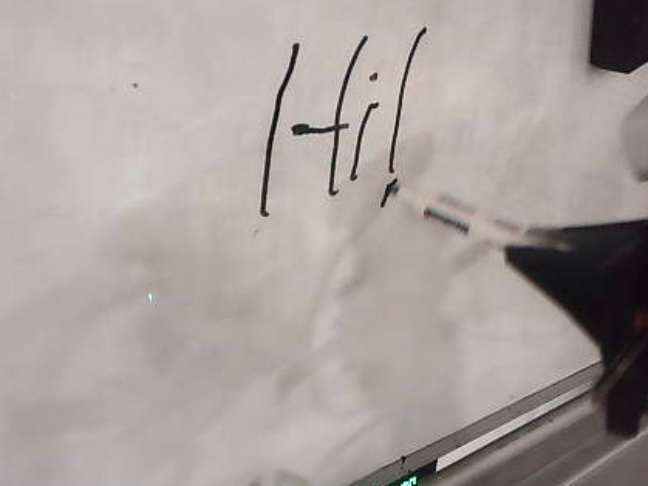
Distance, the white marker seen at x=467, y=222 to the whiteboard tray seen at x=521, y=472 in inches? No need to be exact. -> 13 in
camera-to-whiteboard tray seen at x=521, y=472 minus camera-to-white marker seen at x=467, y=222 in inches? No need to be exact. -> 9 in
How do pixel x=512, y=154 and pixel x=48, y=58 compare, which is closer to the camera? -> pixel x=48, y=58
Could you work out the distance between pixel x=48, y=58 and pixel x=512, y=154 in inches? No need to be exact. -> 12 in
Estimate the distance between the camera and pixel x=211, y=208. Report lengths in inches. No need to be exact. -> 13 in
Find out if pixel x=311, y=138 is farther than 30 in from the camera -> no
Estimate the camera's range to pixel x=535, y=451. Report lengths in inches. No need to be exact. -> 25 in
